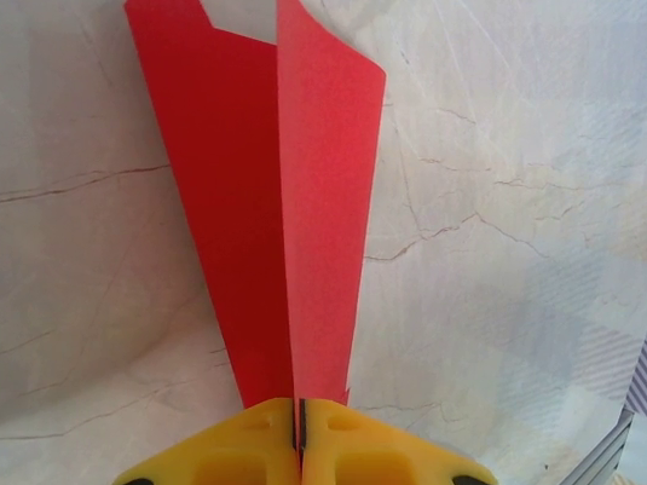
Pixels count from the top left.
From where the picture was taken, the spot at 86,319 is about 93 mm away.
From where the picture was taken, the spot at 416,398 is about 197 mm away.
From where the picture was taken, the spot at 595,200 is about 284 mm away.
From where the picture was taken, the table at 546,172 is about 226 mm away.
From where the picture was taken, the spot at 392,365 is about 178 mm away.
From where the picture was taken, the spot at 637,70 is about 275 mm away.
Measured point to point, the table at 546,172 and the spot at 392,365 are 121 mm apart.
